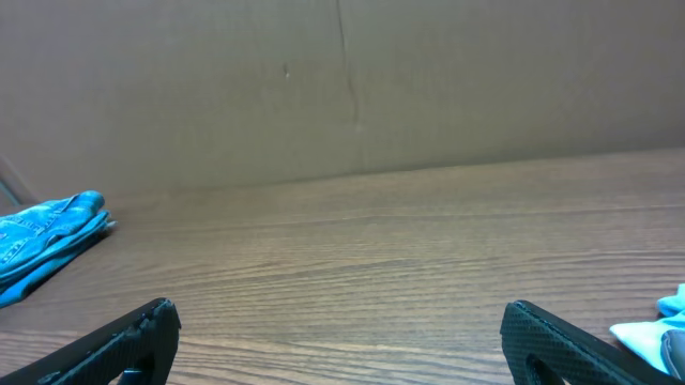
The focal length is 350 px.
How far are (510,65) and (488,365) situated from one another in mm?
429

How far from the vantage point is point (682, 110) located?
0.514m

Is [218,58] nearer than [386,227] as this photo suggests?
No

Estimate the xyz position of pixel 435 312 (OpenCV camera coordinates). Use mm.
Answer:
(90, 115, 325)

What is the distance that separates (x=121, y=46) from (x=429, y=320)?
642mm

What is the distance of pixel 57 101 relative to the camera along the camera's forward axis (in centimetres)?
66.8

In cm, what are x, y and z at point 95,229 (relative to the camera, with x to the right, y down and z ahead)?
(-41.3, 6.5, 58.3)

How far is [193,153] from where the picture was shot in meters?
0.683

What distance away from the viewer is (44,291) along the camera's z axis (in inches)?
19.05

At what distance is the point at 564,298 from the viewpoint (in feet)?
1.024

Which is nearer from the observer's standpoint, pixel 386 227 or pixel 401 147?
pixel 386 227

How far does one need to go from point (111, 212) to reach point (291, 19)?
0.530 m

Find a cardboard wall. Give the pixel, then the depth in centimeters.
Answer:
[343, 86], 56.6 centimeters

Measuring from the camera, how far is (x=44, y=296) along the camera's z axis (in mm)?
470

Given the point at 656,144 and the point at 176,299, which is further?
the point at 656,144

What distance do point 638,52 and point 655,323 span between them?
1.367ft

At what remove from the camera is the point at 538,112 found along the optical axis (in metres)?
0.545

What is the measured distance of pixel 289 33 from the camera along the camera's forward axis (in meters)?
0.533
